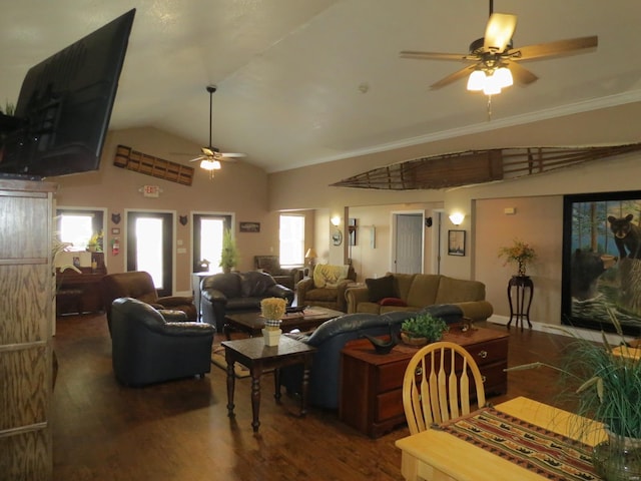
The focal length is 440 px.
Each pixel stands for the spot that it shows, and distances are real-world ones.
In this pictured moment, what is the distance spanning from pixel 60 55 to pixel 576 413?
8.73 feet

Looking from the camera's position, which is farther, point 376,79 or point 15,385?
point 376,79

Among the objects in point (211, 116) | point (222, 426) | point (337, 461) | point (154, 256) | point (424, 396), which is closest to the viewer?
point (424, 396)

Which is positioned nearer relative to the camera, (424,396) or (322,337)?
(424,396)

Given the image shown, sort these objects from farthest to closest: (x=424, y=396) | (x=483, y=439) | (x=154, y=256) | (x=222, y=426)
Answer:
(x=154, y=256), (x=222, y=426), (x=424, y=396), (x=483, y=439)

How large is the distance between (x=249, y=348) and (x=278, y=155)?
7.07 meters

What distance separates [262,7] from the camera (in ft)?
13.3

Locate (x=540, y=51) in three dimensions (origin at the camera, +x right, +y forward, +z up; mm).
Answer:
(1529, 3029, 1313)

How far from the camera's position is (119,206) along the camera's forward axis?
928 cm

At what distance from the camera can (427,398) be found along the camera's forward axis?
1970mm

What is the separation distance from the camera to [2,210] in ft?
6.54

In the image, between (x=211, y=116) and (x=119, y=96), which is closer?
(x=119, y=96)

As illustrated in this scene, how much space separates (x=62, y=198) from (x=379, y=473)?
8.29 m

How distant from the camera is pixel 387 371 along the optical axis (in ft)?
10.5

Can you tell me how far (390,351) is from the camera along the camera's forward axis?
3348 millimetres

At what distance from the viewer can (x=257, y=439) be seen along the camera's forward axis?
10.6 ft

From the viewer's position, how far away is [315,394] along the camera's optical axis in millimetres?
3666

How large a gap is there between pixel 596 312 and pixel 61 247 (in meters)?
6.43

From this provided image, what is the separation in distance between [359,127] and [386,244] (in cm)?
388

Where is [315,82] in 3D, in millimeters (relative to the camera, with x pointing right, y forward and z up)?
(-64, 6145, 2226)

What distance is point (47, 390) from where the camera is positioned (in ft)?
6.82

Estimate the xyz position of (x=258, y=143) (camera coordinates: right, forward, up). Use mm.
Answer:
(-1342, 9484, 2105)

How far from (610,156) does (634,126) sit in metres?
0.39
